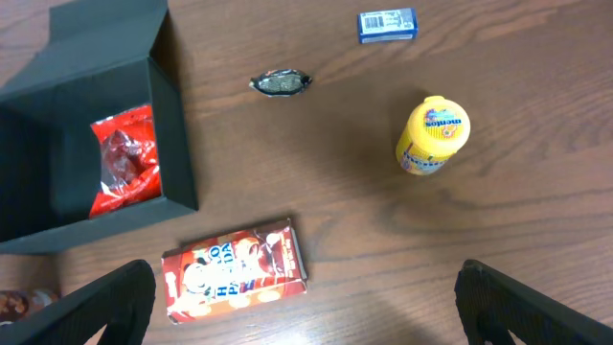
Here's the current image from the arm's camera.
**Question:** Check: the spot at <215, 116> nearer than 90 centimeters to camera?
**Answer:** yes

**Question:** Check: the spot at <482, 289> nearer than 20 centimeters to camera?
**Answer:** yes

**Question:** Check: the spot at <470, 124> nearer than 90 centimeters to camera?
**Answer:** yes

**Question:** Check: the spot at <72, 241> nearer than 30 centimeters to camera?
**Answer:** no

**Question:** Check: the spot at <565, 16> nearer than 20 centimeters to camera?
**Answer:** no

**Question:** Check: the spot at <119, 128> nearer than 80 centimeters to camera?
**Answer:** yes

